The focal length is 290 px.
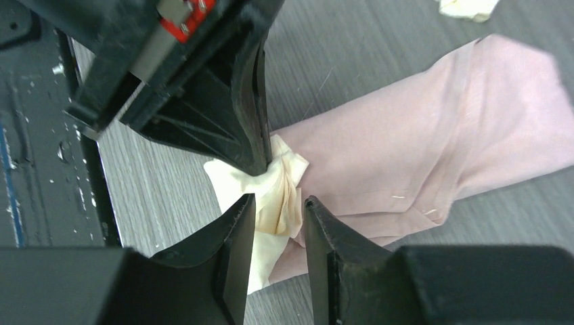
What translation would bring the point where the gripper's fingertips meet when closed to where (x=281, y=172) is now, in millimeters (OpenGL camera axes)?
(2, 14, -36)

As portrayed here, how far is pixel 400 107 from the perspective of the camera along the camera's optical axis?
19.2cm

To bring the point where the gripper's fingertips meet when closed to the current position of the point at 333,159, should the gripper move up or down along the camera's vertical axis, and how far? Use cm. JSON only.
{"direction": "up", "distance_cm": 2.2}

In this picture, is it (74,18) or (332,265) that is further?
(74,18)

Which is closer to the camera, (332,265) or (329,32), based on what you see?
(332,265)

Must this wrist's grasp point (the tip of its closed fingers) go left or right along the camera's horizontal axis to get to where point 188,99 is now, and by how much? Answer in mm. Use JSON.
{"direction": "left", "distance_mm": 43}

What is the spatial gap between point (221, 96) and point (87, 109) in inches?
2.17

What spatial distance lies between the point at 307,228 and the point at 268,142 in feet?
0.21

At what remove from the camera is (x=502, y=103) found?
0.18 metres

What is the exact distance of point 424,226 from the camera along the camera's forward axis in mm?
173

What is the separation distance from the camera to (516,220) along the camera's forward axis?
18.2 cm

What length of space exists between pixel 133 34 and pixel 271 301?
16.7cm

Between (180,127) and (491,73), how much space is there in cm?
19.2

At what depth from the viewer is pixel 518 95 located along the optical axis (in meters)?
0.18

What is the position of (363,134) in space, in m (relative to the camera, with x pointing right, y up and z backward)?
(0.052, 0.021, -0.190)

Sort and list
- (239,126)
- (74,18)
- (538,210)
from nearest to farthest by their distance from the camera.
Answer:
(74,18) → (239,126) → (538,210)

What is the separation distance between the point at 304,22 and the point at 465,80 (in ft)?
0.39

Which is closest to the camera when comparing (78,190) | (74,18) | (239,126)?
(74,18)

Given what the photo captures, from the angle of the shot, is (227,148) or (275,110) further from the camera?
(275,110)

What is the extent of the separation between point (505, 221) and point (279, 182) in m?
0.14

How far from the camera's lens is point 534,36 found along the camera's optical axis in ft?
0.66

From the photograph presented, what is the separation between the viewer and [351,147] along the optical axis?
0.623 ft

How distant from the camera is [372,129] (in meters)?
0.19

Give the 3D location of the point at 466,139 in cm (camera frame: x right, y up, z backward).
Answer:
(11.2, 1.6, -17.8)

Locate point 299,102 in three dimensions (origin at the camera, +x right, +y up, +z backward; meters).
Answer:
(0.011, 0.045, -0.209)

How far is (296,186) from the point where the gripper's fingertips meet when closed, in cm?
4.4

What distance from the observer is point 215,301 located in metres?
0.06
